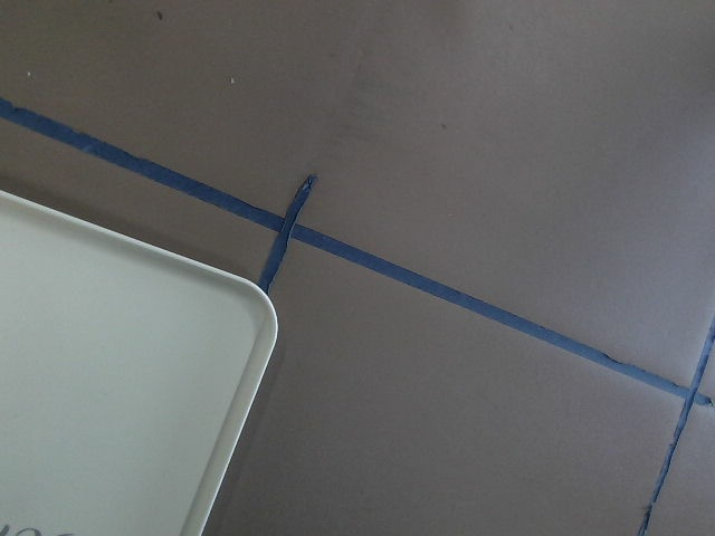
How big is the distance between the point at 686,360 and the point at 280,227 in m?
0.387

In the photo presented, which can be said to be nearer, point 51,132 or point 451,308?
point 51,132

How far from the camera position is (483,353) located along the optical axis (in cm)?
39.9

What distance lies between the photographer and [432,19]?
0.365 metres

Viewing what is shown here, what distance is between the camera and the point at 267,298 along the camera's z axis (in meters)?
0.330

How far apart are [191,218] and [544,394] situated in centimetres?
30.3

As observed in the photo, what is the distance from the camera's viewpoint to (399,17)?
1.171 feet

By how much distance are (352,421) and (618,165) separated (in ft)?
0.977

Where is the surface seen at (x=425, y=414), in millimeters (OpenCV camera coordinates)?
(50, 107, 387)

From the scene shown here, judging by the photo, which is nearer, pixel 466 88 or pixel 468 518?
pixel 466 88

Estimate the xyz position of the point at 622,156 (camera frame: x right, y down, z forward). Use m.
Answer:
(0.218, -0.094, 0.428)

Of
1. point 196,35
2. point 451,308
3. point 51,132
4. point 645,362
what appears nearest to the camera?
point 51,132

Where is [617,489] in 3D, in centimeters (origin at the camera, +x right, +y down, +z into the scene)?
(22.7, 19.2, 45.4)

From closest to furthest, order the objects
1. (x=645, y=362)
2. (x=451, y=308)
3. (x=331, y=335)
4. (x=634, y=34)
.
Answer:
(x=331, y=335) → (x=451, y=308) → (x=634, y=34) → (x=645, y=362)

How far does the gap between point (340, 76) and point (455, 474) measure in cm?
30.3

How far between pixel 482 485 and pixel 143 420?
0.844ft

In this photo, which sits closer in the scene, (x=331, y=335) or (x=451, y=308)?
(x=331, y=335)

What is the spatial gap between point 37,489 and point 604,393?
422 millimetres

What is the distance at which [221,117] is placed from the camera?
0.324 meters

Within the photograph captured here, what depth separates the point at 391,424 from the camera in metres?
0.379

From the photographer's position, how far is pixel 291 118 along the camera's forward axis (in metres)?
0.338

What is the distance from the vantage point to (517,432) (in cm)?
41.5

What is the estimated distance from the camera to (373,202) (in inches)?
14.22
